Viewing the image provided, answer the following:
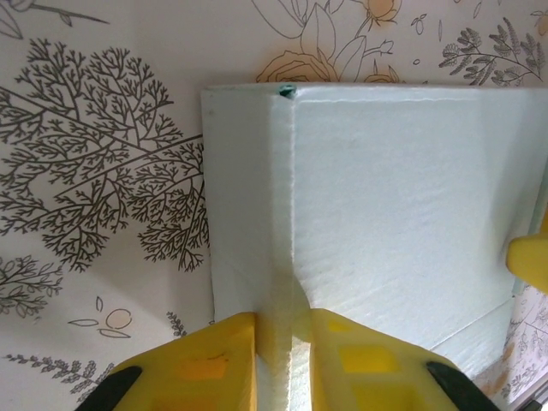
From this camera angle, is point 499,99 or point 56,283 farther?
point 499,99

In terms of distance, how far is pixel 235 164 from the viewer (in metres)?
0.09

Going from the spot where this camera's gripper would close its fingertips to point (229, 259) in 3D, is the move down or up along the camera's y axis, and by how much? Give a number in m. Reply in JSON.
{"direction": "up", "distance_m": 0.018}

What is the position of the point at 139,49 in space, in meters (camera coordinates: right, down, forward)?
(-0.036, -0.041, 0.087)

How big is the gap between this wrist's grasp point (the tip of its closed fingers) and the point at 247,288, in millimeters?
15

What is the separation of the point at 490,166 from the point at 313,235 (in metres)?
0.10

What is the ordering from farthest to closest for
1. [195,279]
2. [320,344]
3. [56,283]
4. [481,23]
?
[481,23]
[195,279]
[56,283]
[320,344]

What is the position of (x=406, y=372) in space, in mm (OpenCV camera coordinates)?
(24, 30, 61)

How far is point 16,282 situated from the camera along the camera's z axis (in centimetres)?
8.7

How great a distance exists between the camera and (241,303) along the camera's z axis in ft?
0.33

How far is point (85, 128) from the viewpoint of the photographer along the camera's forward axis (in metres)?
0.09

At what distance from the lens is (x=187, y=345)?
73 millimetres

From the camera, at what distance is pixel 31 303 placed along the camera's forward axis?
0.295 ft

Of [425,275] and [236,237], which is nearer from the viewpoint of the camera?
[236,237]

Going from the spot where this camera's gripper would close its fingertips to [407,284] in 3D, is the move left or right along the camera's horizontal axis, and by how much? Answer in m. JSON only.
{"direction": "right", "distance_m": 0.047}

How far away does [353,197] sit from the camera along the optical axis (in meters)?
0.10

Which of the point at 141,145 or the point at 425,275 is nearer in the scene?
the point at 141,145

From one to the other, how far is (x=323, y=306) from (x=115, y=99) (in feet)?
0.27

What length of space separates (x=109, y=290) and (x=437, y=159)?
4.53 inches

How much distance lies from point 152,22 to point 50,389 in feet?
0.36

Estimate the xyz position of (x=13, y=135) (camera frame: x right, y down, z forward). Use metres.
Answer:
(-0.062, -0.017, 0.078)

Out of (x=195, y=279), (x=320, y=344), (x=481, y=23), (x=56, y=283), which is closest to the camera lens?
(x=320, y=344)

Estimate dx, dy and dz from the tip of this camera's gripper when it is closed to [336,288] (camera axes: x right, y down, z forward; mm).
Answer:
(16, -9, 6)

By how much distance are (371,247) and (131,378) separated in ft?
0.24

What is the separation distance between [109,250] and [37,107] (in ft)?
0.14

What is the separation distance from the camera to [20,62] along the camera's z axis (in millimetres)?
75

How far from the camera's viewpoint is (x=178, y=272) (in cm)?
11.1
